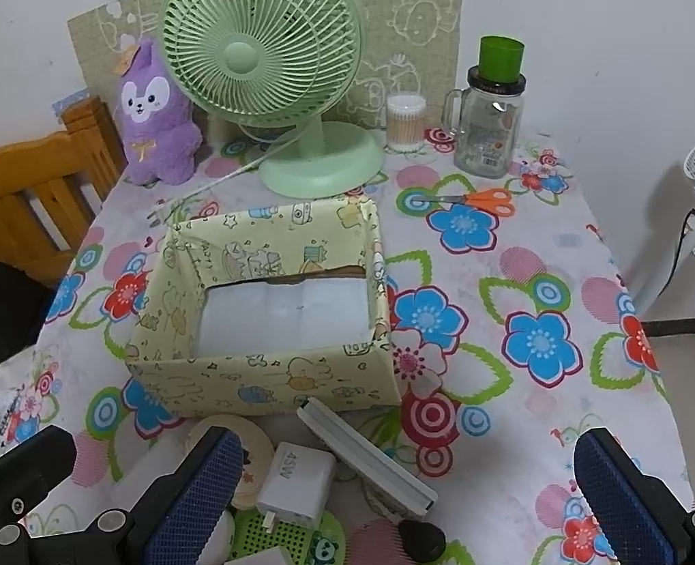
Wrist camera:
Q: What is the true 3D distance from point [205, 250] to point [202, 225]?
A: About 2.9 cm apart.
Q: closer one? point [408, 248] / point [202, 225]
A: That would be point [202, 225].
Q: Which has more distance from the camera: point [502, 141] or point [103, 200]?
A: I'd go with point [103, 200].
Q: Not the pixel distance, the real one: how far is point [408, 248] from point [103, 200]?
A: I'd say 57.9 cm.
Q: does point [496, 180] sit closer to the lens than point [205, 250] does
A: No.
